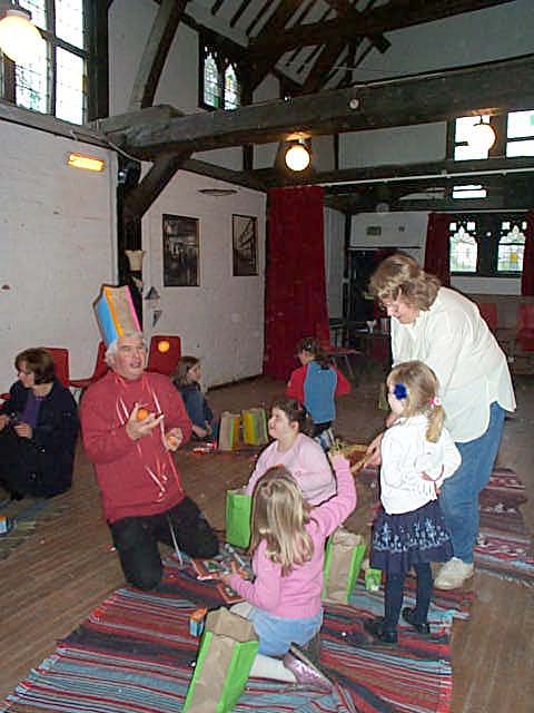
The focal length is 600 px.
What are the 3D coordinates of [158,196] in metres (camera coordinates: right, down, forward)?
(-1.30, -1.91, 7.11)

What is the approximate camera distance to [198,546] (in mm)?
3186

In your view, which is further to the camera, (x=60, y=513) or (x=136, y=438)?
(x=60, y=513)

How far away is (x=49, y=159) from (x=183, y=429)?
3.75 m

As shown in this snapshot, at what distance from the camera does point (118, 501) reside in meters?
3.03

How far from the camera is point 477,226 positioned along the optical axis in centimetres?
1222

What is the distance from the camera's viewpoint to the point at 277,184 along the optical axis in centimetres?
939

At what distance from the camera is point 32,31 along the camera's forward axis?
3895mm

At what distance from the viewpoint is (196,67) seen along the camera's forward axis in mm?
7852

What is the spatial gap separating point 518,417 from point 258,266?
4631 millimetres

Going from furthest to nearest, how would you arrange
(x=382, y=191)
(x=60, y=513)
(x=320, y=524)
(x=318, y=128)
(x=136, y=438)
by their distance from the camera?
(x=382, y=191)
(x=318, y=128)
(x=60, y=513)
(x=136, y=438)
(x=320, y=524)

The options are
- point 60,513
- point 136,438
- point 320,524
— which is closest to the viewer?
point 320,524

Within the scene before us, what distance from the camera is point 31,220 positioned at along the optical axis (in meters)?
5.62

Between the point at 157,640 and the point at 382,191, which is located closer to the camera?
the point at 157,640

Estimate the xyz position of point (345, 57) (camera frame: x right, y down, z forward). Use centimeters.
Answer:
(139, -528, 1053)

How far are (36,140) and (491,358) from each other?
15.5ft

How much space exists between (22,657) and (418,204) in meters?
11.1

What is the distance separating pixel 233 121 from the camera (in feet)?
18.9

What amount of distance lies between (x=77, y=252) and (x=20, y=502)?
2.93 m

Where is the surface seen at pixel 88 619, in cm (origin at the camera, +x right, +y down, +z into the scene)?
(-80, 118, 268)

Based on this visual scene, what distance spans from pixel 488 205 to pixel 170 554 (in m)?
9.92

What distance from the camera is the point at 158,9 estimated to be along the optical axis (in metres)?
6.48
